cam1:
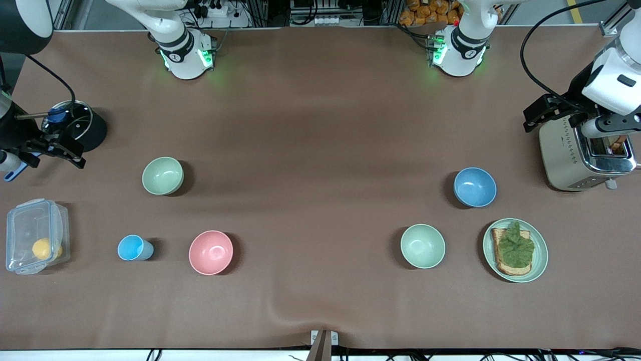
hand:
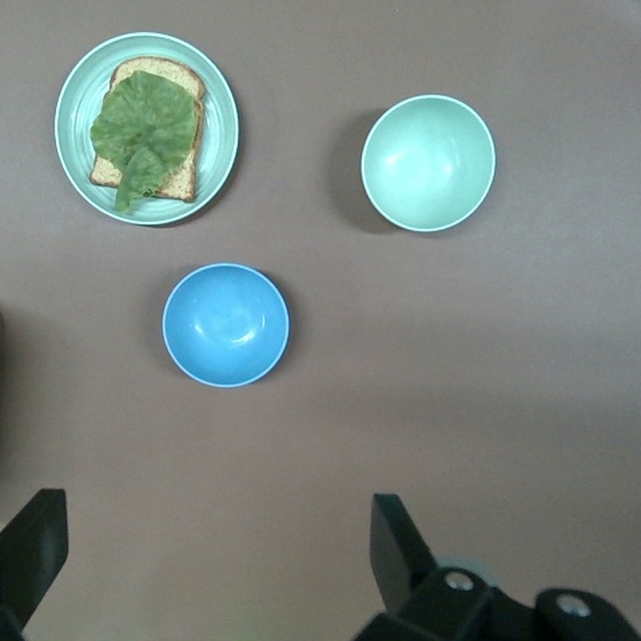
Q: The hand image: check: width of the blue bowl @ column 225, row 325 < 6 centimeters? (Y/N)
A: N
